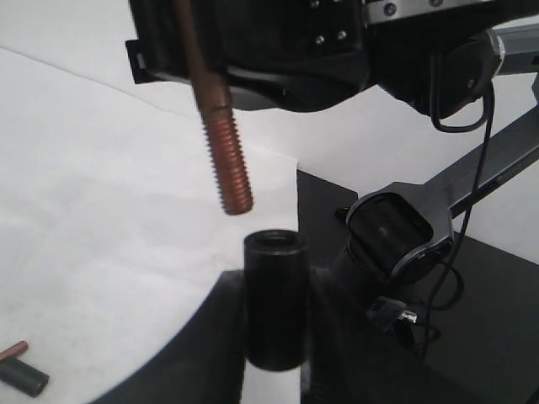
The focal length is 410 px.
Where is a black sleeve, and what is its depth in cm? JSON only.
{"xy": [275, 298], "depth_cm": 10.2}
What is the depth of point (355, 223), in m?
0.458
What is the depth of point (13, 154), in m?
0.512
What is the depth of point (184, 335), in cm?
8.2
